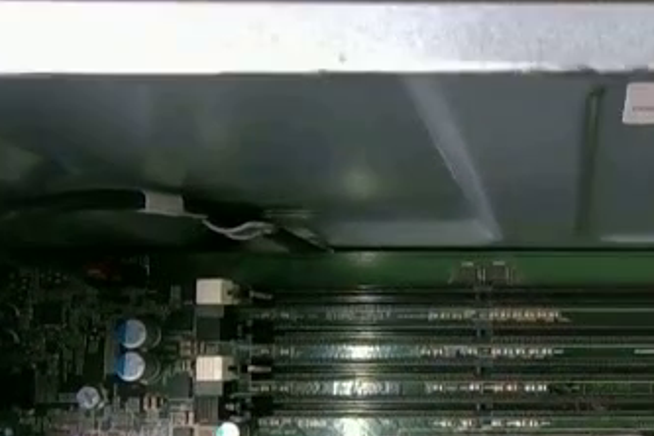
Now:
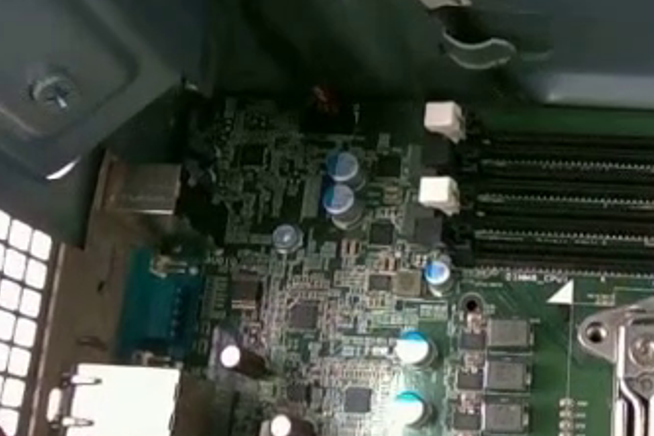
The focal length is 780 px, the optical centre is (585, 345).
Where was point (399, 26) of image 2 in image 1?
[153, 222]
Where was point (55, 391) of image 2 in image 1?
out of view
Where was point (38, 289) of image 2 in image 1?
out of view
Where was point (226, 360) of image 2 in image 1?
out of view
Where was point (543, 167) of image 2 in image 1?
[326, 317]
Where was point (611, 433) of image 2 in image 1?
out of view
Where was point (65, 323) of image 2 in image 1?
out of view
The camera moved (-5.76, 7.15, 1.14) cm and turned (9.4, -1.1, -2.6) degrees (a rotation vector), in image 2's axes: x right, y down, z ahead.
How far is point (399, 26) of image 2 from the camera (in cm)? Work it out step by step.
Same point in image 1: (153, 222)
Lens distortion: small
With the camera's turn undone = (153, 222) rotated by (-9.4, 1.1, 2.6) degrees = (181, 333)
Shift in y = 333 − 26 = 307 px
Pixels from centre = 333 − 345 = -12 px
Depth = (focal length × move down − pixels from centre × move ahead) ÷ shift = (780 × 7.15 − (-12) × 1.14) ÷ 307 = (5577 − (-13.68)) ÷ 307 = 5590.68 ÷ 307 = 18.2 cm
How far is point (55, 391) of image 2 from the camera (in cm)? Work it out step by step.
Same point in image 1: out of view, so can't triangulate
Depth ≈ 16.3 cm
